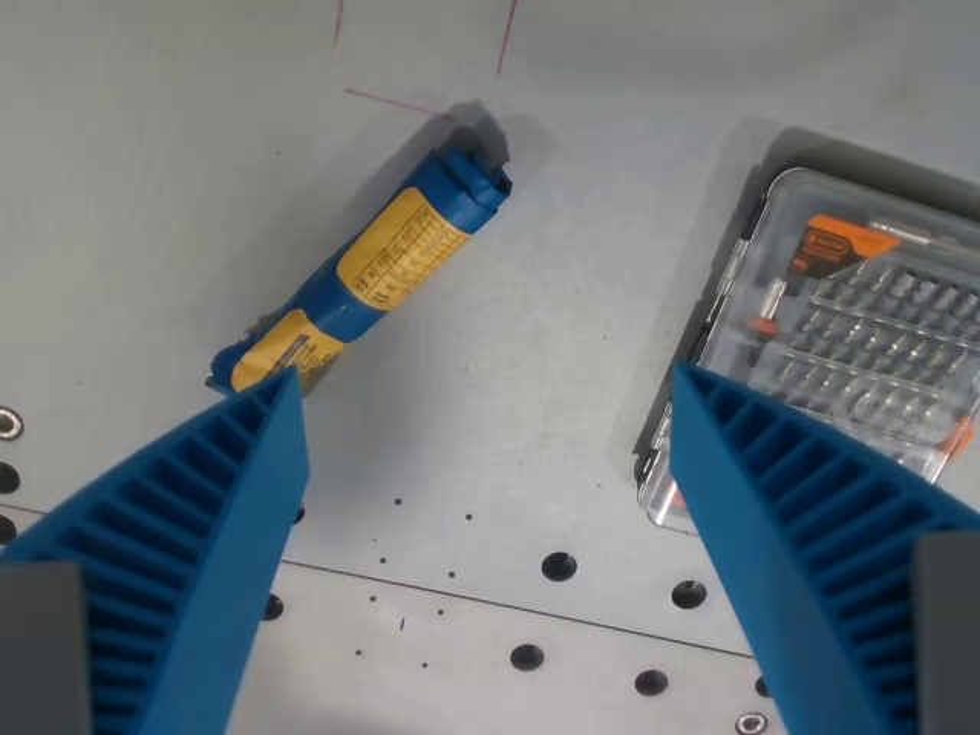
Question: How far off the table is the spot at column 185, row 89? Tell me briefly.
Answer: The spot at column 185, row 89 is 0.0 cm above the table.

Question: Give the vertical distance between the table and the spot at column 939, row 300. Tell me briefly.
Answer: Measured up from the table, the spot at column 939, row 300 is at 1.5 cm.

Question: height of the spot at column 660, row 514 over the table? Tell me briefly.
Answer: The spot at column 660, row 514 is 1.8 cm above the table.

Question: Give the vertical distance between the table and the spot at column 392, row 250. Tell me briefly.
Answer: The spot at column 392, row 250 is 3.5 cm above the table.

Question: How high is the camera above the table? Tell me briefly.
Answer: The camera is 38.6 cm above the table.

